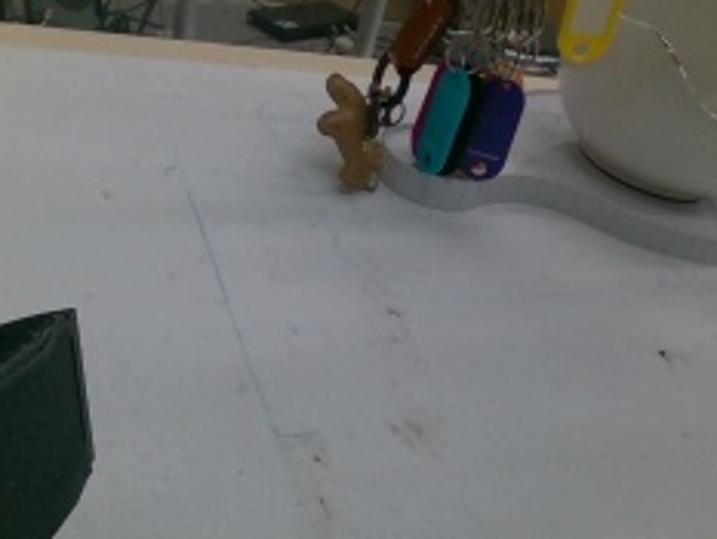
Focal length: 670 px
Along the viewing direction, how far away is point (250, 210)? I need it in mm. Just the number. 282
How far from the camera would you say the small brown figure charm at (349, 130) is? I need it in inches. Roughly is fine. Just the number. 12
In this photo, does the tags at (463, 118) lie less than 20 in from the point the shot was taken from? yes
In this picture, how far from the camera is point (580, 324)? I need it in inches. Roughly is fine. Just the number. 11
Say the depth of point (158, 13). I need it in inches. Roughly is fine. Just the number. 77
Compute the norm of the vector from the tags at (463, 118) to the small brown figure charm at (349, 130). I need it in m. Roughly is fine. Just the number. 0.05
